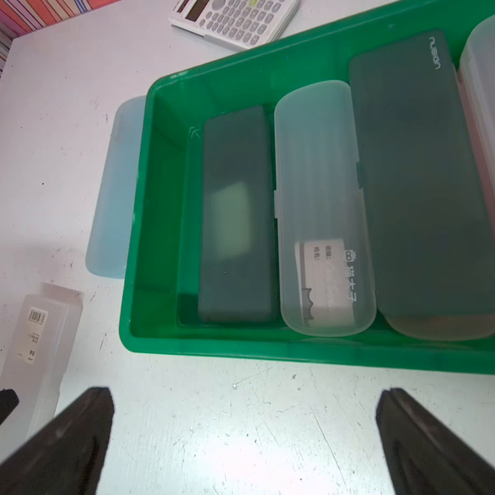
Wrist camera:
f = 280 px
Where is the green storage box located at x=248, y=79 vertically relative to where my hand is pointing, in the wrist camera image? I need it in metres.
up by 0.10
I'd like the distance from the camera to the green storage box located at x=248, y=79. I need it in metres.
0.27
